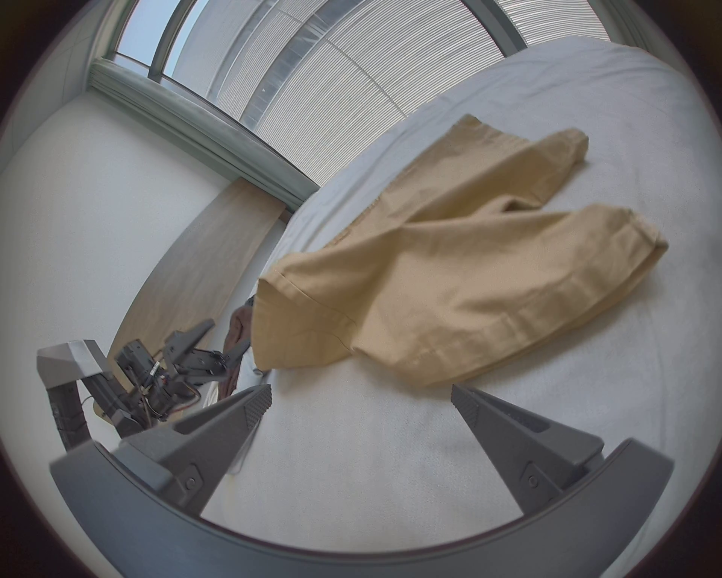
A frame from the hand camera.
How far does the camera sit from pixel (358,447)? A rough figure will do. Approx. 5 inches
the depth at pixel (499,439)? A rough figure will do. Approx. 2 inches
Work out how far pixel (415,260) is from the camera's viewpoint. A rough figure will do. Approx. 6 inches
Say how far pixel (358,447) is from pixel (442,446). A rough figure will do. Approx. 3 inches
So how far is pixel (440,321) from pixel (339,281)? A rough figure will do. Approx. 4 inches
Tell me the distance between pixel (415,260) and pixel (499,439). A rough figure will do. Approx. 5 inches
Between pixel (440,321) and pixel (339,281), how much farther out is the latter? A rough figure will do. Approx. 2 inches
